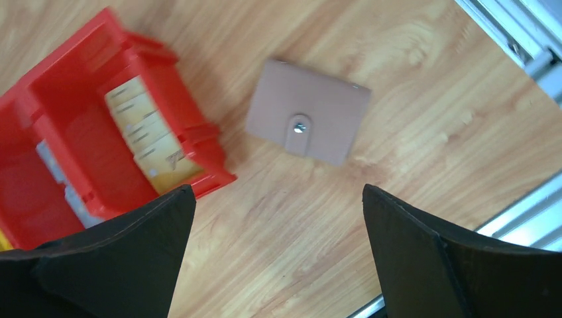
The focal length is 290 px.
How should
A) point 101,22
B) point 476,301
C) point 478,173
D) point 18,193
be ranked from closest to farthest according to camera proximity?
point 476,301 → point 101,22 → point 478,173 → point 18,193

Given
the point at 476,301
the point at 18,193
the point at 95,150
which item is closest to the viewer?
the point at 476,301

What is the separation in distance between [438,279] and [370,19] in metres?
0.249

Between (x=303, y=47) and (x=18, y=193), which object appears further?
(x=18, y=193)

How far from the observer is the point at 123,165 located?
31.4 centimetres

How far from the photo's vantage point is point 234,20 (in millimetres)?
286

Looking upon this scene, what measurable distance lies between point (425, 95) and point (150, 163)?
298mm

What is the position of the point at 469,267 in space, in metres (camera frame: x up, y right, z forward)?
(-0.025, 0.044, 0.064)

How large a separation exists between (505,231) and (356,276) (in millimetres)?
151

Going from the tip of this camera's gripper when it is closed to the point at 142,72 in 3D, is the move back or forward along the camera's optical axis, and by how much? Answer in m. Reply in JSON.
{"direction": "forward", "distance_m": 0.082}

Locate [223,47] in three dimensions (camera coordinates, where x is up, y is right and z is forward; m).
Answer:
(0.114, -0.057, 0.293)

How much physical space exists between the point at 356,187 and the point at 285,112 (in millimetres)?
106

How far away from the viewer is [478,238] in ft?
0.254

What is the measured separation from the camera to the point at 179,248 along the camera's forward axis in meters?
0.125

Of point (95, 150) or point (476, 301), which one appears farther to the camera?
point (95, 150)

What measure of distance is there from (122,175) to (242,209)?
0.135 m

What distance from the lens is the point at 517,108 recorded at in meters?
0.252

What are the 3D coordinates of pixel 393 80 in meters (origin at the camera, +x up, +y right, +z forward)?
(0.073, 0.109, 0.268)

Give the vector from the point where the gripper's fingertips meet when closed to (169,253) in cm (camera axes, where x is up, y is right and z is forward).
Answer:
(-2.1, -3.8, -3.4)

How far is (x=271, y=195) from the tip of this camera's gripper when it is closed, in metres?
0.166

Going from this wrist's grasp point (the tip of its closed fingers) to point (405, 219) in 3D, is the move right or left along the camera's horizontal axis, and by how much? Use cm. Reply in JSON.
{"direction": "right", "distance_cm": 4.9}

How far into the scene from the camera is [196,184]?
28.2 cm

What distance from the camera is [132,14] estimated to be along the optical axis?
0.305 meters

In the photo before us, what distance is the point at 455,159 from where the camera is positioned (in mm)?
270

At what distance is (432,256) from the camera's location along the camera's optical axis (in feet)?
0.261

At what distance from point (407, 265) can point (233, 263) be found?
0.278 meters

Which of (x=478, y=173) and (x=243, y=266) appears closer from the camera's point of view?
(x=478, y=173)
